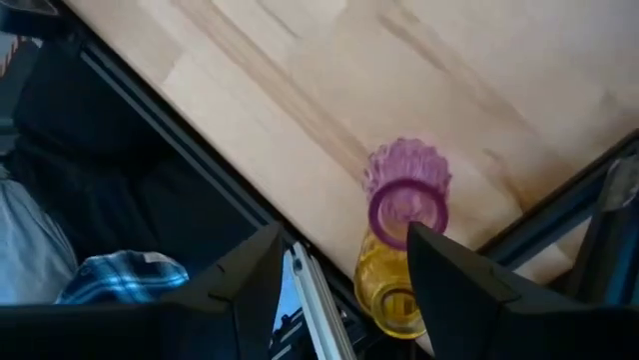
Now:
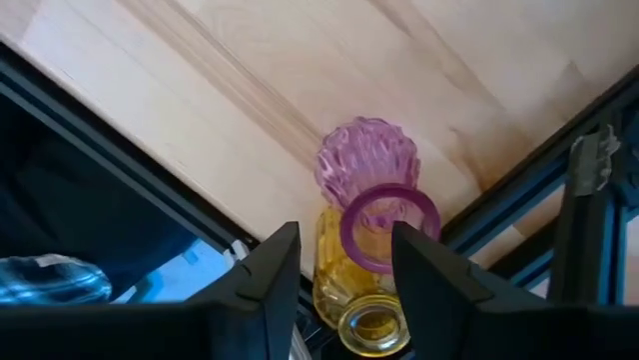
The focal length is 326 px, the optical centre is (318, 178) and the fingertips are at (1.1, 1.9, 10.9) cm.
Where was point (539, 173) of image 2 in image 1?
[578, 195]
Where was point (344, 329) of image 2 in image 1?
[378, 314]
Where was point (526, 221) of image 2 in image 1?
[570, 243]
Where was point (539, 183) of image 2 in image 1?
[578, 204]
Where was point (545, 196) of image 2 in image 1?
[585, 218]
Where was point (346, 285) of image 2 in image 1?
[380, 272]
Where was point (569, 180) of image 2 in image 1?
[601, 198]
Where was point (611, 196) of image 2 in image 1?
[638, 211]
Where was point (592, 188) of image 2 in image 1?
[620, 203]
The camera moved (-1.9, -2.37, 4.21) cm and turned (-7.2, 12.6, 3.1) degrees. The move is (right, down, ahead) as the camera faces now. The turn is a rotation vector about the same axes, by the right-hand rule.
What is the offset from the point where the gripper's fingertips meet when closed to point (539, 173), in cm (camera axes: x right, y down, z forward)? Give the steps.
In image 1: (578, 195)
Lens distortion: small
Corrected for the turn = (578, 195) rotated by (7.2, -12.6, -3.1) degrees = (477, 144)
Disparity in x = 477 − 539 = -62 px
Pixels from centre = 477 − 318 = 159 px
Depth = (focal length × move right − pixels from centre × move ahead) / disparity = (326 × (-1.9) − 159 × 4.21) / (-62) = (-619.4 − 669.39) / (-62) = -1288.79 / (-62) = 20.8 cm
Right of the camera = (x − centre x) × depth / focal length = (539 − 318) × 20.8 / 326 = 14.1 cm
Down from the camera = (y − centre y) × depth / focal length = (173 − 178) × 20.8 / 326 = -0.3 cm
From the fingertips = (right, down, depth) − fingertips = (14.1, -0.3, 20.8) − (1.1, 1.9, 10.9) = (13.0, -2.2, 9.9) cm
Would closing now pinch that exact spot? no
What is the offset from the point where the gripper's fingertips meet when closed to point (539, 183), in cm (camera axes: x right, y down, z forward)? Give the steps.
In image 1: (578, 204)
Lens distortion: small
Corrected for the turn = (578, 204) rotated by (7.2, -12.6, -3.1) degrees = (477, 152)
Disparity in x = 477 − 539 = -62 px
Pixels from centre = 477 − 318 = 159 px
Depth = (focal length × move right − pixels from centre × move ahead) / disparity = (326 × (-1.9) − 159 × 4.21) / (-62) = (-619.4 − 669.39) / (-62) = -1288.79 / (-62) = 20.8 cm
Right of the camera = (x − centre x) × depth / focal length = (539 − 318) × 20.8 / 326 = 14.1 cm
Down from the camera = (y − centre y) × depth / focal length = (183 − 178) × 20.8 / 326 = 0.3 cm
From the fingertips = (right, down, depth) − fingertips = (14.1, 0.3, 20.8) − (1.1, 1.9, 10.9) = (13.0, -1.6, 9.9) cm
Would closing now pinch that exact spot? no
